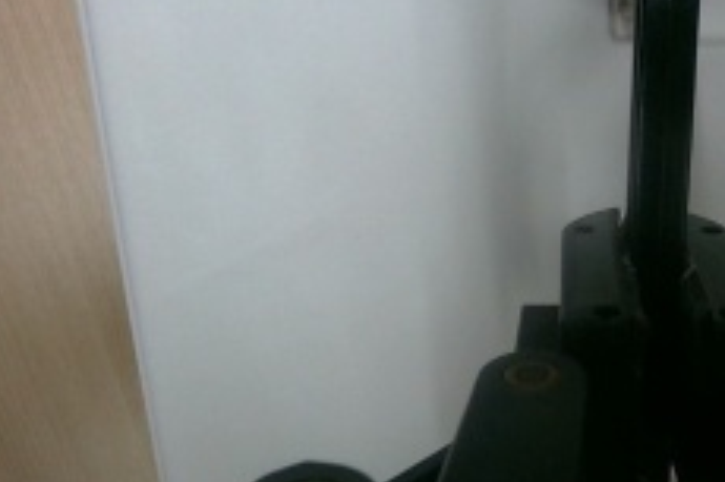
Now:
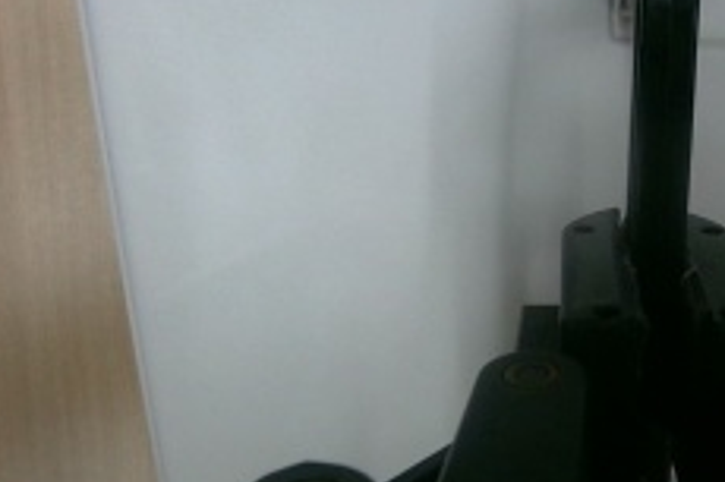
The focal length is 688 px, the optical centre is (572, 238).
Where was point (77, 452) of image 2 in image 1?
[31, 47]
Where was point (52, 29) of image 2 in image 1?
out of view
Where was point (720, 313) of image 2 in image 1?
on the gripper
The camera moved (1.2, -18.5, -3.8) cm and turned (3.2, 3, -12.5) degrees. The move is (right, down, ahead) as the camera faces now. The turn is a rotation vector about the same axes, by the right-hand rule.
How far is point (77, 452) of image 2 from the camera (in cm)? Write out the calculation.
In image 1: (31, 47)
Lens distortion: small
Without the rotation = (31, 47) rotated by (-3.2, -3, 12.5) degrees = (34, -38)
Disparity in y = -38 − 452 = -490 px
Pixels from centre = -38 − 238 = -276 px
Depth = (focal length × move down − pixels from centre × move ahead) / disparity = (688 × (-18.5) − (-276) × (-3.8)) / (-490) = (-12728 − 1048.8) / (-490) = -13776.8 / (-490) = 28.1 cm
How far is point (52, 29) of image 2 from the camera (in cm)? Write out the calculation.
In image 1: out of view, so can't triangulate
Estimated depth ≈ 24.5 cm
